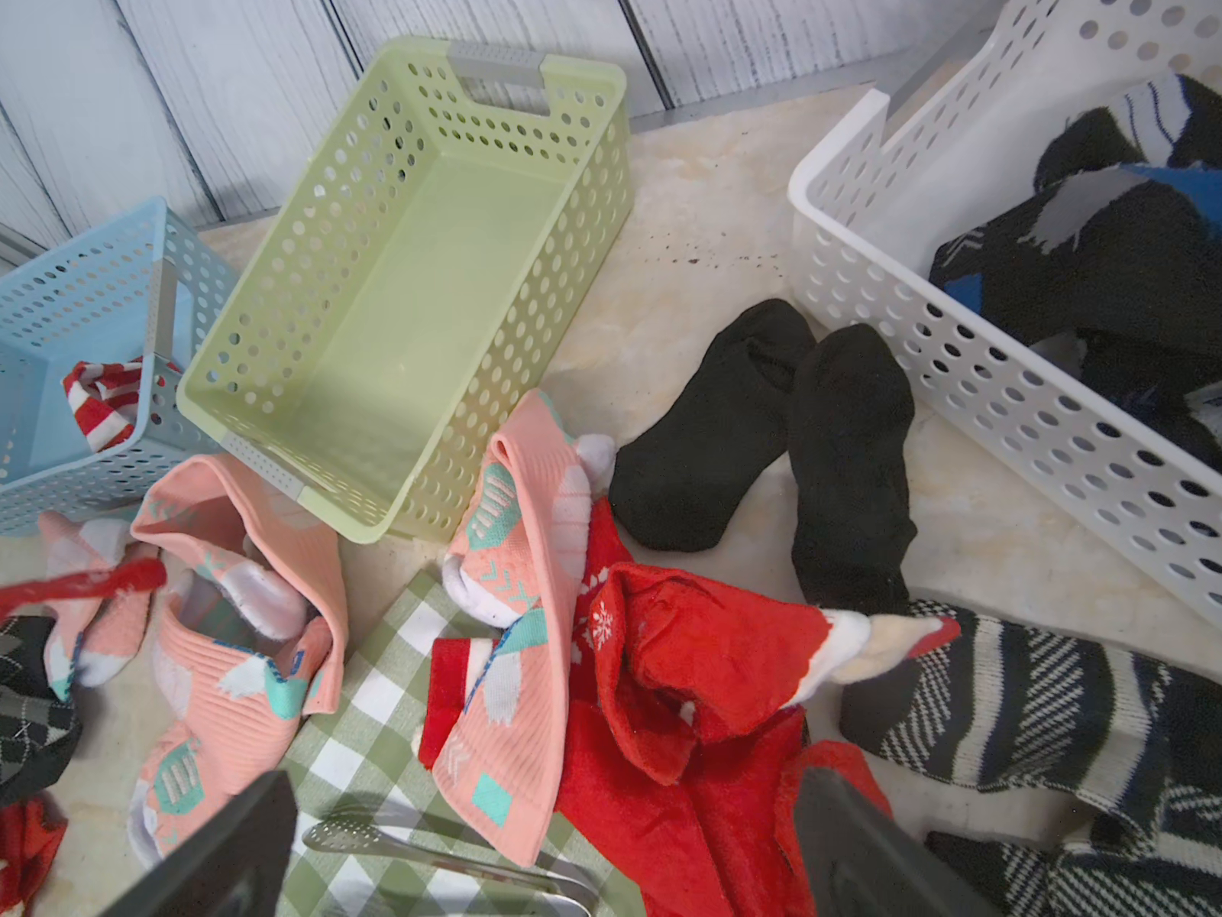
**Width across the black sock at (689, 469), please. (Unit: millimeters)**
That'd be about 63 mm.

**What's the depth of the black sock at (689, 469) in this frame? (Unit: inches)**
It's 11.7 in away.

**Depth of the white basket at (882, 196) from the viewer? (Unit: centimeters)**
Around 29.4 cm.

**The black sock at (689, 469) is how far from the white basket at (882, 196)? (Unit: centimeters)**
Looks like 18.2 cm.

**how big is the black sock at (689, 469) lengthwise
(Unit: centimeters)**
That's around 14.7 cm.

